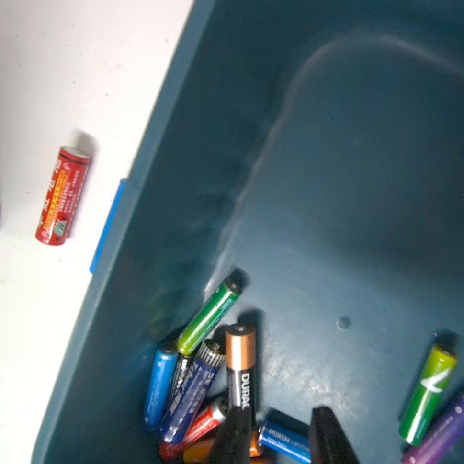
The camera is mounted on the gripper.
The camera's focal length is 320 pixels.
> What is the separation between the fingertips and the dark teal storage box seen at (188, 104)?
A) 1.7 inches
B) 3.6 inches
B
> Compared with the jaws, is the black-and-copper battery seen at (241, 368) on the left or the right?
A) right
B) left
B
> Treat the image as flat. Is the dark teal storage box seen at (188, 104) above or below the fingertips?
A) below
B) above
B
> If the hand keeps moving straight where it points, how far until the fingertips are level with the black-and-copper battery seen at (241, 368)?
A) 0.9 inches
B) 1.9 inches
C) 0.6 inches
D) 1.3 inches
B
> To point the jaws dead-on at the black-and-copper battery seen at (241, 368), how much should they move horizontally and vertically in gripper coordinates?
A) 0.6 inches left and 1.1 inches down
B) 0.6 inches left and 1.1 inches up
A
